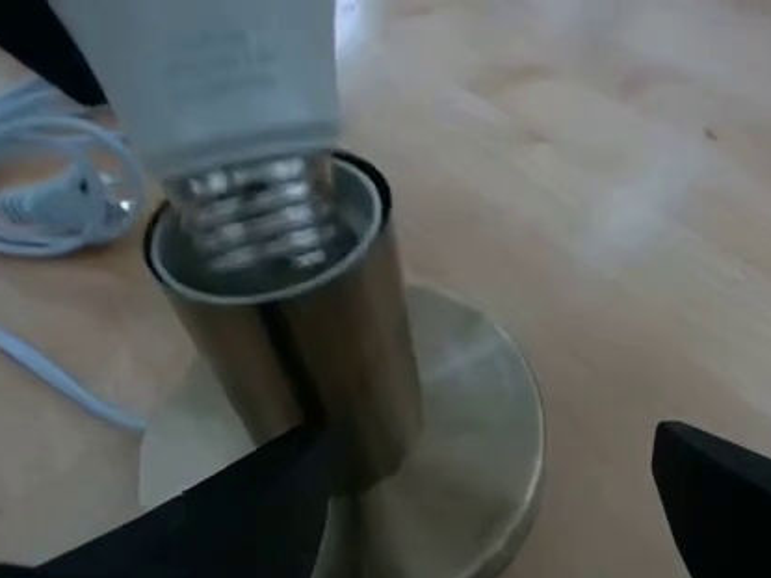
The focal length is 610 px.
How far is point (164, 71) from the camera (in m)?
0.081
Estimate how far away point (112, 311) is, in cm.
20.2
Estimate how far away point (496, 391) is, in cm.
15.1
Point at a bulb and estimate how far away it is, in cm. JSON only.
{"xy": [214, 67], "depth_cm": 8.2}
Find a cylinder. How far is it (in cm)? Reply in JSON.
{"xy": [305, 344], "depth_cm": 9.7}
